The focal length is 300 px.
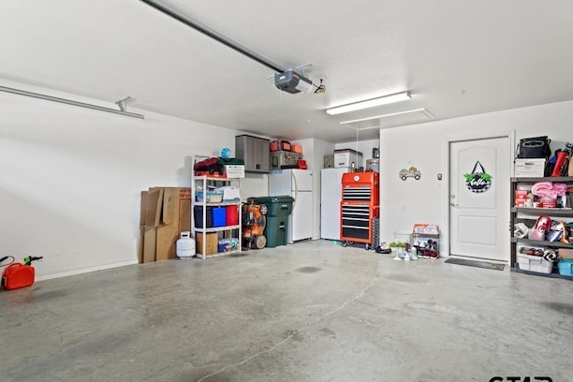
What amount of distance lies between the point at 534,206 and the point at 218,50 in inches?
197

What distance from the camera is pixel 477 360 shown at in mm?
2172

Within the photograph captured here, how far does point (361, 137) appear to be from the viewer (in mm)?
7591

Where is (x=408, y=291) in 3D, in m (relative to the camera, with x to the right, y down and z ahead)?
(1.48, 1.22, 3.65)

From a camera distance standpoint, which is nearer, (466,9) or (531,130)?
(466,9)

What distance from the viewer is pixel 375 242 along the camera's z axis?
6.39 m

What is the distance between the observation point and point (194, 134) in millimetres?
6030

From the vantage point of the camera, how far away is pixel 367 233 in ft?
21.3

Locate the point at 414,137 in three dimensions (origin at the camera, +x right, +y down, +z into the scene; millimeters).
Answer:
(2560, -1079, 6087)

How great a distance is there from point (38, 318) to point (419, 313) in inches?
147

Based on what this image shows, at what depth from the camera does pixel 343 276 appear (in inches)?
169

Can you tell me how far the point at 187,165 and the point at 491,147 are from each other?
555 centimetres

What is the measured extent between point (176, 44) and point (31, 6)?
1.10 metres

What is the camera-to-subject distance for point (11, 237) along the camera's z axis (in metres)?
3.88

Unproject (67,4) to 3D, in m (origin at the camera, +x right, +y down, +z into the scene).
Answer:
(-1.68, -1.44, 2.30)

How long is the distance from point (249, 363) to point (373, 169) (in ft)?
19.8

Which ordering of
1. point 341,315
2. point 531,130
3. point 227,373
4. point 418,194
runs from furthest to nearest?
point 418,194 > point 531,130 > point 341,315 > point 227,373

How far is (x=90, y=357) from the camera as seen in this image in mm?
2195

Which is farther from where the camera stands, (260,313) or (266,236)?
(266,236)

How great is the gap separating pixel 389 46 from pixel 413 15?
51 cm

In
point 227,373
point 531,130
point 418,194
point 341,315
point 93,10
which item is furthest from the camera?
point 418,194

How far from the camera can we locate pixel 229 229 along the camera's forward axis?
20.7 feet
